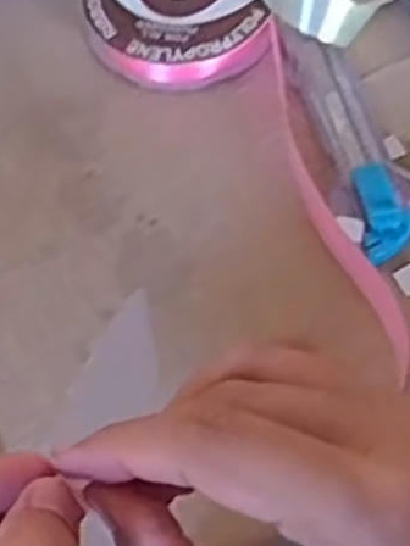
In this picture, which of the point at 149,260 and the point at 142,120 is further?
the point at 142,120

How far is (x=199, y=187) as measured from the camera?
45.5 centimetres

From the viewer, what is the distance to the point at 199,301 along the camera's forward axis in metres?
0.428

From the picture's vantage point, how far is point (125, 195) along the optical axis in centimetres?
45.6

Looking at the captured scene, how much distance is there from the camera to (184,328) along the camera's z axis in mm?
425

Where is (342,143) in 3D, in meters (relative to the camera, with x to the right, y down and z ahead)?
(0.062, -0.058, 0.469)

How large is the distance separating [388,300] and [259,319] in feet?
0.178

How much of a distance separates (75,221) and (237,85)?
104mm

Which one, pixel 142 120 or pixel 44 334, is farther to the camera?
pixel 142 120

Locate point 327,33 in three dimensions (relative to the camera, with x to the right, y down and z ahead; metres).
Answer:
(0.055, -0.109, 0.478)

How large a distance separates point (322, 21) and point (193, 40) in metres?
0.060

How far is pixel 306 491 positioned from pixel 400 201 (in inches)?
10.69

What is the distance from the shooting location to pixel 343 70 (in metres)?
0.490

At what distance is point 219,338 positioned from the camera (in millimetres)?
423

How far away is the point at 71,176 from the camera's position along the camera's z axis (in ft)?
1.518

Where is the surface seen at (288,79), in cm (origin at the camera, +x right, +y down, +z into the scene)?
(3.9, -9.2, 49.2)

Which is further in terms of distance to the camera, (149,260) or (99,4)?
(99,4)

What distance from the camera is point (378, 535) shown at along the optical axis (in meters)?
0.185

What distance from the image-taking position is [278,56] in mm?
494

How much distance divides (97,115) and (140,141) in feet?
0.094
